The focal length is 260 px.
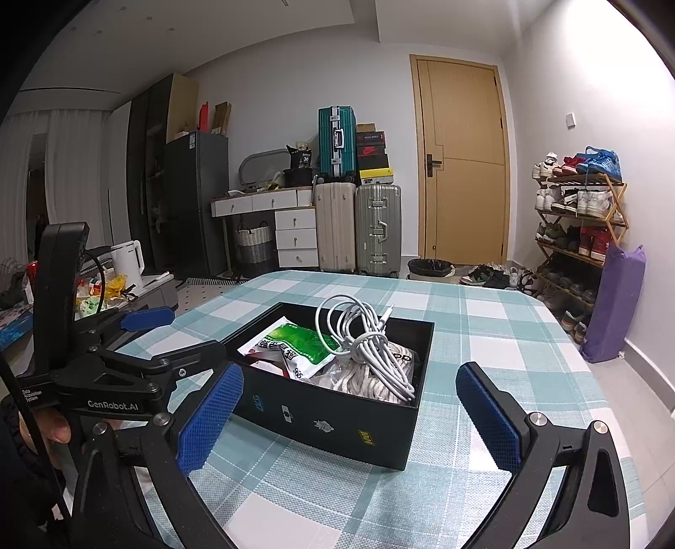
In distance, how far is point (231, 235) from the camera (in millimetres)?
2267

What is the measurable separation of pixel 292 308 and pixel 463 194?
2.362m

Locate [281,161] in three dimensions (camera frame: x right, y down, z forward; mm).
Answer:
(-635, -1215, 2127)

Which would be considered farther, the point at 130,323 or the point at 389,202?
the point at 389,202

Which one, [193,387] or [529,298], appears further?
[529,298]

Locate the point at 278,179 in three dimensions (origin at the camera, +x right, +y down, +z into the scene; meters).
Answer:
(-0.586, -0.922, 1.929)

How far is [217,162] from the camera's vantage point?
2094mm

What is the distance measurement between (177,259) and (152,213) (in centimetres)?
66.6

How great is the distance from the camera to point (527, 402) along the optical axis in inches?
8.19

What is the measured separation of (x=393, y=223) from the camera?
1.861m

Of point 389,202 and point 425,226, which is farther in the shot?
point 425,226

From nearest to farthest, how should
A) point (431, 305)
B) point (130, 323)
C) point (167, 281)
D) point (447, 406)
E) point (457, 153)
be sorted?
point (130, 323), point (447, 406), point (431, 305), point (167, 281), point (457, 153)

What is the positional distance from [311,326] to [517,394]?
0.244 meters

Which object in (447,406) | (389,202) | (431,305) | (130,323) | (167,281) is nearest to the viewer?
(130,323)

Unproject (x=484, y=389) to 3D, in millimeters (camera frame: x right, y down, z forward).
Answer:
(49, 36, 82)

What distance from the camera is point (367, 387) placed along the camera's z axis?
169mm

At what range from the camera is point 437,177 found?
6.971 ft

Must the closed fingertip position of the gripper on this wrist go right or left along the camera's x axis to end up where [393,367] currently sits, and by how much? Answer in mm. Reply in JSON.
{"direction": "right", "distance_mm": 31}

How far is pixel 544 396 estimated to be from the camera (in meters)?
0.209

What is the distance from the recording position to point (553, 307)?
1261mm

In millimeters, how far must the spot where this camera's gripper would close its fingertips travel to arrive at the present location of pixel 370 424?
56

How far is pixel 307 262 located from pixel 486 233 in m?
1.711

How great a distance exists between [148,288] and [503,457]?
1.294 meters

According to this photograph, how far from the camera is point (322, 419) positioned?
0.553 feet

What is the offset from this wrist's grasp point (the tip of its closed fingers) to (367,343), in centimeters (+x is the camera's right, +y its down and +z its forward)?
(1.2, 0.2, 6.3)

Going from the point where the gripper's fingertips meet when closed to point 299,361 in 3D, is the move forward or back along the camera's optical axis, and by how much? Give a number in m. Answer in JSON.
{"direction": "forward", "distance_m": 0.067}

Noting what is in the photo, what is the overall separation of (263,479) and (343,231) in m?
1.890
